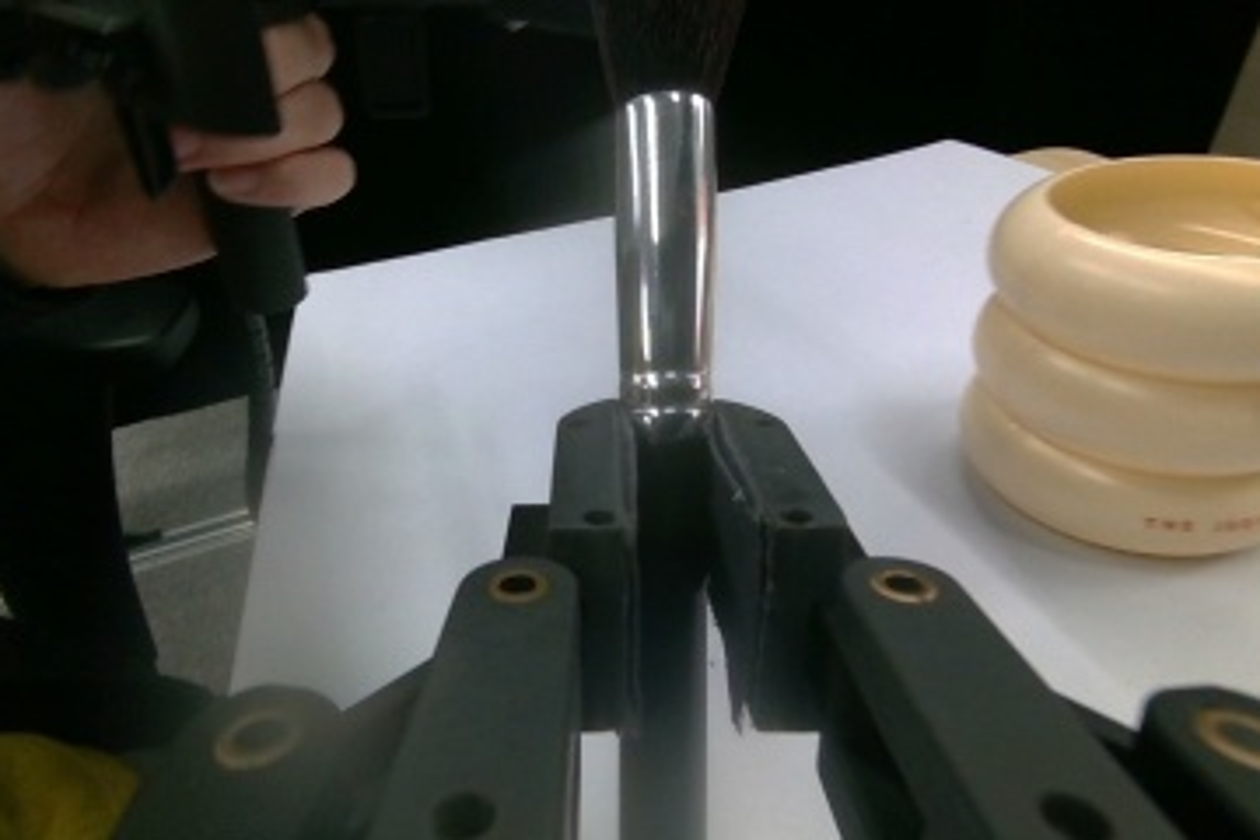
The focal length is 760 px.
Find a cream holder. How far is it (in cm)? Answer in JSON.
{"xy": [1153, 411], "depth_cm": 20.6}
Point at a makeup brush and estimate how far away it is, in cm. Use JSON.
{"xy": [666, 40], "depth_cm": 9.0}
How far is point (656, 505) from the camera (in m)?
0.088
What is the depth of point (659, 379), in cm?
8.6
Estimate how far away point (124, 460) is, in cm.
156.2
